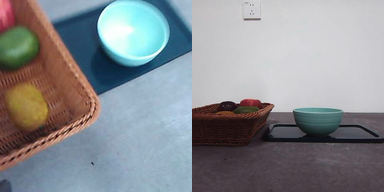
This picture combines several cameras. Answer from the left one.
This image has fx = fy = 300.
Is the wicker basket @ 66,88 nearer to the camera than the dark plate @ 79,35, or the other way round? wicker basket
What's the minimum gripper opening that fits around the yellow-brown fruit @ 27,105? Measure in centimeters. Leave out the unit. 5.1
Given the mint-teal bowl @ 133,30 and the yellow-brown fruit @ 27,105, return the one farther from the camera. mint-teal bowl
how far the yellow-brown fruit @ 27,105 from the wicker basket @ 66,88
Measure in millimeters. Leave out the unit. 72
